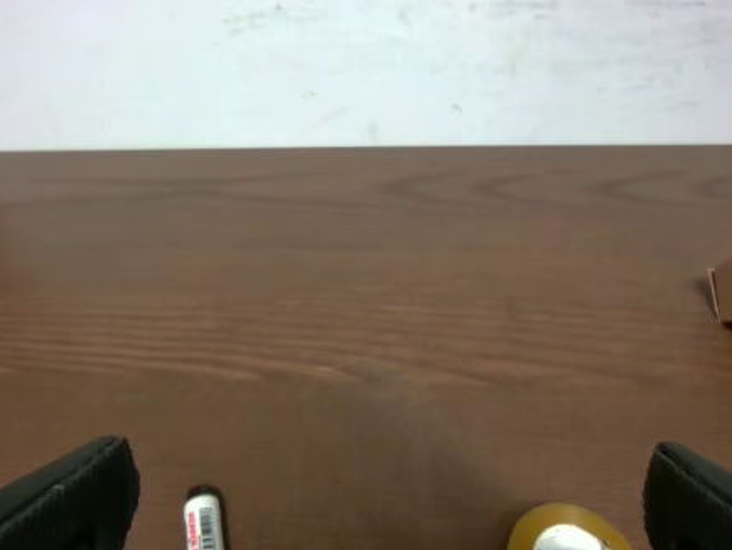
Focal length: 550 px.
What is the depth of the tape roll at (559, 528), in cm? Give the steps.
True size ≈ 4.7 cm
Opposite edges: (510, 540), (626, 540)
Size in the image = 626 − 510 = 116 px
Depth = focal length × true size / size in the image = 550 × 4.7 / 116 = 22.3 cm
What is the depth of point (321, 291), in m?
0.41
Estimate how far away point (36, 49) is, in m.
0.57
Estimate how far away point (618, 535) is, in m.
0.23
